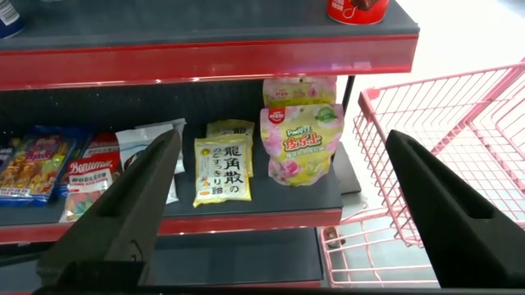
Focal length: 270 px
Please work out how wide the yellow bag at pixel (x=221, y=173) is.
~12 cm
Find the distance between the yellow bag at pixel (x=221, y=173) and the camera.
~64 cm
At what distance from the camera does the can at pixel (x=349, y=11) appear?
~28 cm
